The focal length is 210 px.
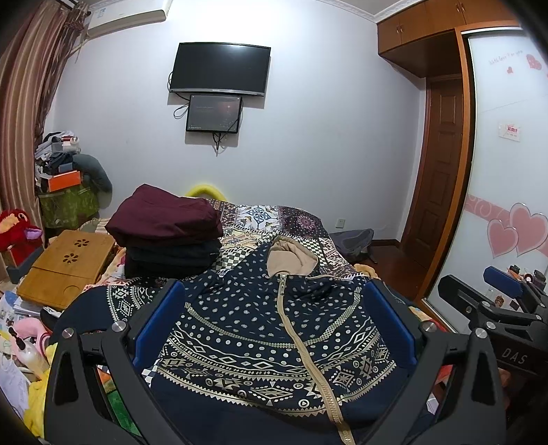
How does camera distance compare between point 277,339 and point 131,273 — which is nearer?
point 277,339

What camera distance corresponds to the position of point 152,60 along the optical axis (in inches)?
43.27

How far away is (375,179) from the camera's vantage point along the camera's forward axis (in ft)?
6.214

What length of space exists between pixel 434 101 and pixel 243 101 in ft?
6.404

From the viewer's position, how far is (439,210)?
1606 millimetres

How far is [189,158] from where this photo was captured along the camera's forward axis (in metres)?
1.477

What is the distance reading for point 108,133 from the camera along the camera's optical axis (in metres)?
1.217

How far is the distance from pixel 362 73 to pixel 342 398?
2170 mm

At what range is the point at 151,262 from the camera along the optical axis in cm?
46.3

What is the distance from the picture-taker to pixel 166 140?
1.383 metres

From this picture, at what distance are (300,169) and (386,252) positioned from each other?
1281mm

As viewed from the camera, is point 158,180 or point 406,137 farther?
point 406,137

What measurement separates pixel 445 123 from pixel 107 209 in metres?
3.232

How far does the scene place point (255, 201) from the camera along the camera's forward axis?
67.63 inches

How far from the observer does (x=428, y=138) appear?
5.485ft

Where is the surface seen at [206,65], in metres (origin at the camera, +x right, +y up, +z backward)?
(-0.492, 1.132, -1.182)

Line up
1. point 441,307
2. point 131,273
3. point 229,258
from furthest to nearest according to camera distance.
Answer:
1. point 441,307
2. point 229,258
3. point 131,273

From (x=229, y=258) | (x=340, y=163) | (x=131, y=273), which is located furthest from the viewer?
(x=340, y=163)

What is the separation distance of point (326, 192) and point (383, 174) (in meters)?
0.674

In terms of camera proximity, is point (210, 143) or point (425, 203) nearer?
point (210, 143)

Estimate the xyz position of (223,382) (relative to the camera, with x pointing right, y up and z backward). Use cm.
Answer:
(-6.4, -20.4, -21.1)

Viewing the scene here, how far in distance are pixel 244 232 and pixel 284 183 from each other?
0.973 metres

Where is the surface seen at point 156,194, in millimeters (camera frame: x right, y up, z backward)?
(-346, 83, -559)
